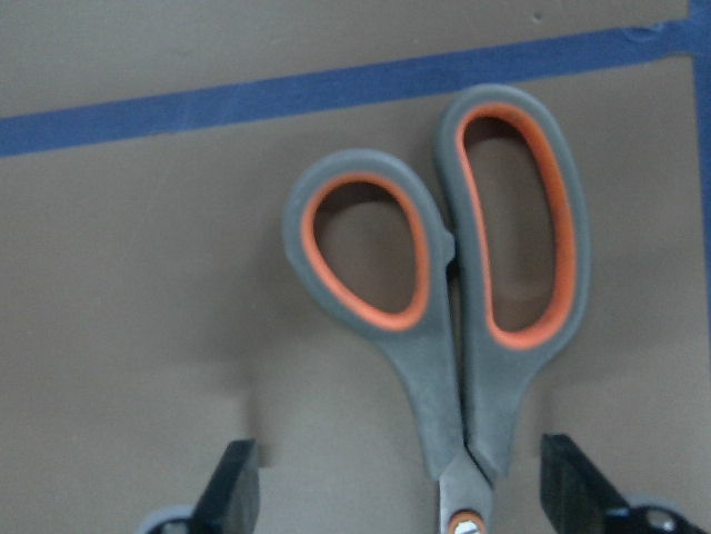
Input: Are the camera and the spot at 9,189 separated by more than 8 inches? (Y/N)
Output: N
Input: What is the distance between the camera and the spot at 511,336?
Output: about 5.4 inches
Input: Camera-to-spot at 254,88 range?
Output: about 5.3 inches
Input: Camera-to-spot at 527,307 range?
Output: about 5.7 inches
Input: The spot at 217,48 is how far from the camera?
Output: about 5.3 inches
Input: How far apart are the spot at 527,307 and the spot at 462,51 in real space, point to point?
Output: about 2.8 inches
